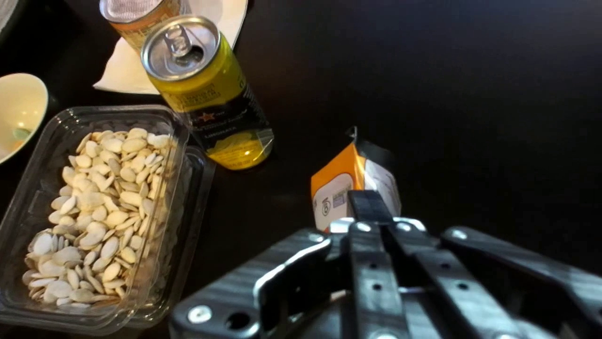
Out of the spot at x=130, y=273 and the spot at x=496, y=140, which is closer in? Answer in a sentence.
The spot at x=130, y=273 is nearer the lens.
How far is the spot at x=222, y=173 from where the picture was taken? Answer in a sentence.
It's about 35.8 centimetres away.
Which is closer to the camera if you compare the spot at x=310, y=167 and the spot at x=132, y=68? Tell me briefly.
Closer: the spot at x=310, y=167
